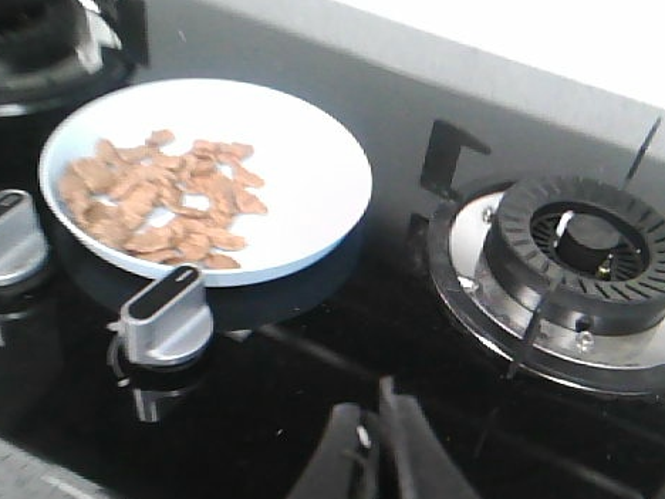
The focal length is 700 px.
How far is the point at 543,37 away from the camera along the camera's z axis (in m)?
0.614

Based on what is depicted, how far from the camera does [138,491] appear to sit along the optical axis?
28.2cm

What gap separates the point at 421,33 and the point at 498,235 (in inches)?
12.86

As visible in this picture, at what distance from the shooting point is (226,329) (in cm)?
34.9

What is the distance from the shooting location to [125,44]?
50.5 centimetres

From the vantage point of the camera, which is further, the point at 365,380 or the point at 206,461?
the point at 365,380

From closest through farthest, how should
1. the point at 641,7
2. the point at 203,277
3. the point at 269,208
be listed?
1. the point at 203,277
2. the point at 269,208
3. the point at 641,7

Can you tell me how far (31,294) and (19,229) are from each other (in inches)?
1.28

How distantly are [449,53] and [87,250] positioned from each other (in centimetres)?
38.6

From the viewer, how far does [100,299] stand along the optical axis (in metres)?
0.356

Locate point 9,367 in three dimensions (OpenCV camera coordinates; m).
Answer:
(-0.144, 0.053, 0.320)

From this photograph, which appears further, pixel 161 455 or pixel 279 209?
pixel 279 209

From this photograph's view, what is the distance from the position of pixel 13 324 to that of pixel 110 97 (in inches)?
6.89

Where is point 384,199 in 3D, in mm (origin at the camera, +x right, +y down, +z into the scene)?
(33, -32, 447)

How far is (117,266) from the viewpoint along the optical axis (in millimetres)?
373

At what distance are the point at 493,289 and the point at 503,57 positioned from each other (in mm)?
327

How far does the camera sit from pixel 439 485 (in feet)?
0.275

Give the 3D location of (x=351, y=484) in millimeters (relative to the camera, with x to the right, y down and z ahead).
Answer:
(2, 29, 86)

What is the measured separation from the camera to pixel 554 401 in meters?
0.337

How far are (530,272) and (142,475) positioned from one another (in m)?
0.211

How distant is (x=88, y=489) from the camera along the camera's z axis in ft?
0.924

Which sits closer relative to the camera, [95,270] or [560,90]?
[95,270]

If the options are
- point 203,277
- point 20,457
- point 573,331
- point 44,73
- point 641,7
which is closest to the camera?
point 20,457
